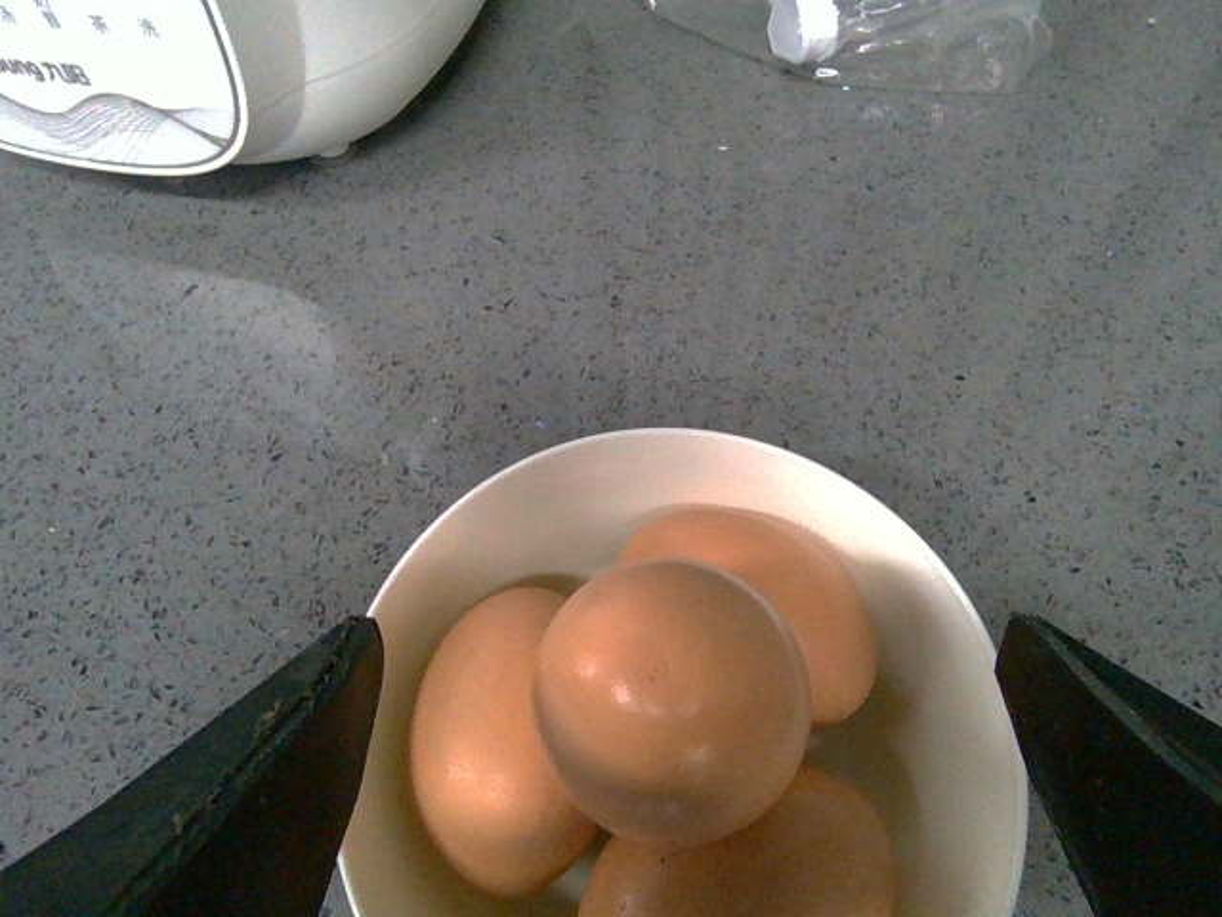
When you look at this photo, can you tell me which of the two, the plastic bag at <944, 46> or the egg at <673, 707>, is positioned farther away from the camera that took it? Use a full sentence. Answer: Of the plastic bag at <944, 46> and the egg at <673, 707>, the more remote from the camera is the plastic bag.
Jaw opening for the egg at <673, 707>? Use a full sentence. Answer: Side to side, the width of the egg at <673, 707> is about 4 centimetres.
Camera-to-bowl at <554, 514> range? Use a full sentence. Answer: Seen from the camera, the bowl at <554, 514> lies at a depth of 16 centimetres.
